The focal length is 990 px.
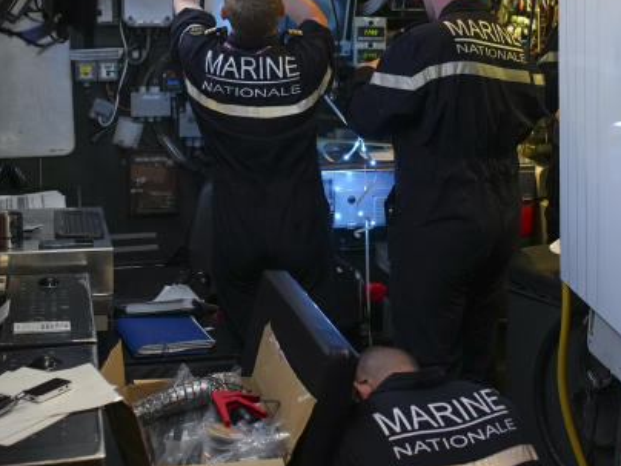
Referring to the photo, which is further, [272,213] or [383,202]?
[383,202]

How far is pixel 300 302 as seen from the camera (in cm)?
267

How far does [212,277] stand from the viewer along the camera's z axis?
4673 mm

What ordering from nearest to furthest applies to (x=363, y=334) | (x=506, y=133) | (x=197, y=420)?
(x=197, y=420) < (x=506, y=133) < (x=363, y=334)

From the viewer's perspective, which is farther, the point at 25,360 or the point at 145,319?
the point at 145,319

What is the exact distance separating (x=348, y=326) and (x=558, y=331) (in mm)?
1631

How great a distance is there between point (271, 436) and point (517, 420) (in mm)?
571

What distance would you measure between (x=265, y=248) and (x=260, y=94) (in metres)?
0.66

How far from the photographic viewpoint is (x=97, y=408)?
2.11 m

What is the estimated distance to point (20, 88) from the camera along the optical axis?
549 cm

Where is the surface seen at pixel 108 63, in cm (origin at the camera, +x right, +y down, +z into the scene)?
(-108, -92, 552)

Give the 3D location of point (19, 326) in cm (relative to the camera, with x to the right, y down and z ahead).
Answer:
(-78, 25, 282)

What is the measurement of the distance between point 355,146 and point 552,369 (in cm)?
231

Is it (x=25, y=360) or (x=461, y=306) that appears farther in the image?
(x=461, y=306)

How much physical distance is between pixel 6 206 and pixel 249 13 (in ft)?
4.72

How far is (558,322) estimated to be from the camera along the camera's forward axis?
3415 millimetres

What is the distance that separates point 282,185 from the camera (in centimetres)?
419

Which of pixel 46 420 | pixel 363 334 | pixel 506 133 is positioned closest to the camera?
pixel 46 420

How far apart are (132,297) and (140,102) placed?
1.06m

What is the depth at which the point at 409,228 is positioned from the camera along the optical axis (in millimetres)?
3986

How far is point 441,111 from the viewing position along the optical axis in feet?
12.4

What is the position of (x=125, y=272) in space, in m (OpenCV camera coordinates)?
(-1.03, 0.22, 5.75)

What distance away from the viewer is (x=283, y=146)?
415 cm
